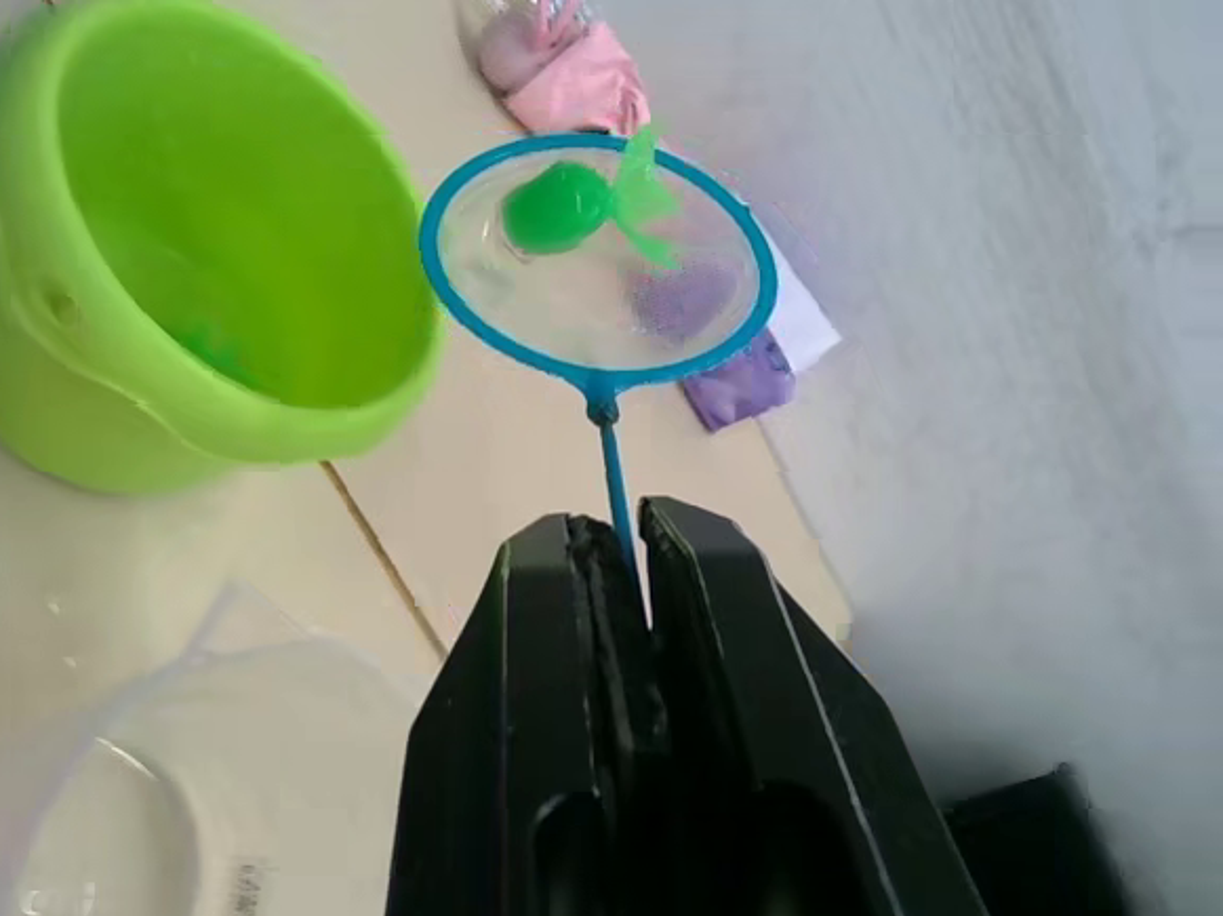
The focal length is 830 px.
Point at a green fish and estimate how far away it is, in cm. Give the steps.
Position in the image: (556, 211)
Endpoints: (504, 198), (674, 198)
Span in pixels = 674 - 504 = 170 px
Physical span: about 3.8 cm
Distance from the camera = focal length * physical span / span in pixels = 830 * 3.8 / 170 = 18.6 cm
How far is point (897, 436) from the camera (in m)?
0.60
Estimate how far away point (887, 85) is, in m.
0.50
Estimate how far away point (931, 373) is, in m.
0.57
